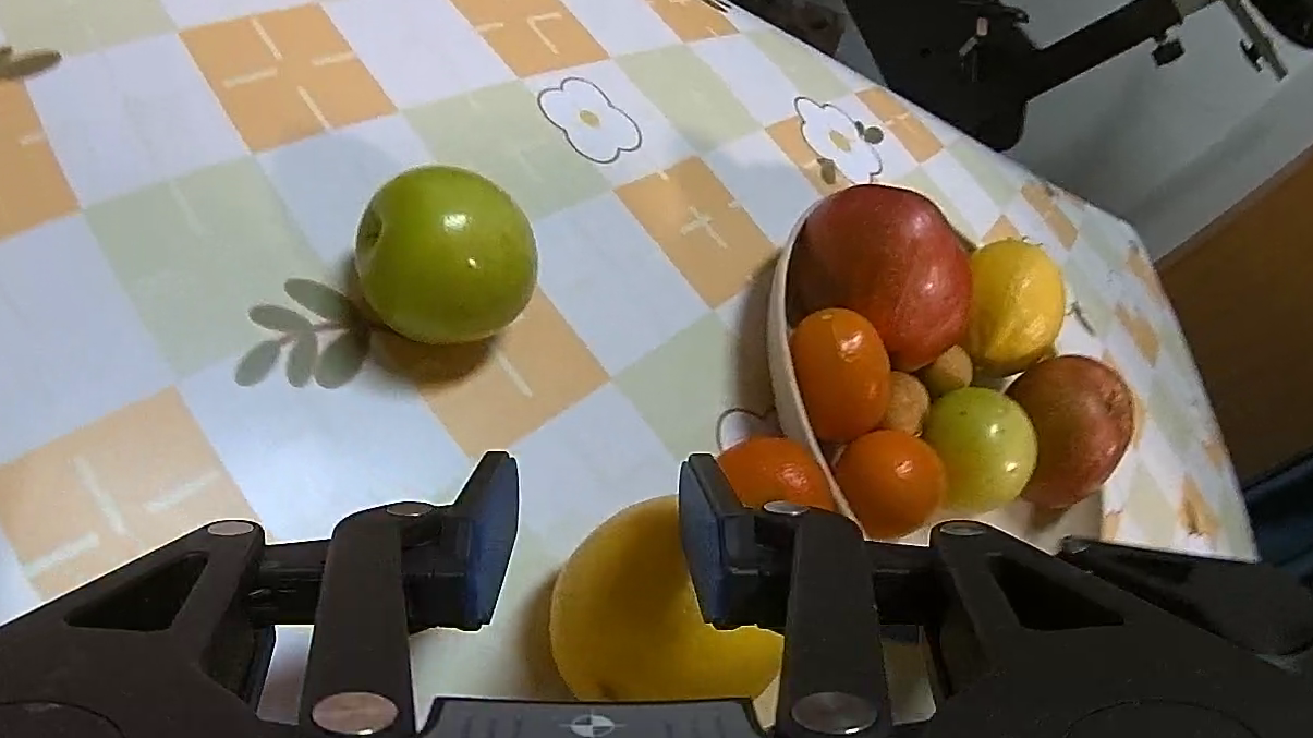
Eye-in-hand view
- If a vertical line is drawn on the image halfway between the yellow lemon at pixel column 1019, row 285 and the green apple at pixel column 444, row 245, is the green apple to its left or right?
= left
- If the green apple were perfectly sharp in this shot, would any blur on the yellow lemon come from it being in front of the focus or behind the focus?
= behind the focus
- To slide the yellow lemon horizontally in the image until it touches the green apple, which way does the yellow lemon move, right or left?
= left
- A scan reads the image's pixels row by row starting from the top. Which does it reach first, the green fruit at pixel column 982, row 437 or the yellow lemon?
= the yellow lemon
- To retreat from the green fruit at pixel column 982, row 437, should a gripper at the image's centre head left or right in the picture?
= left
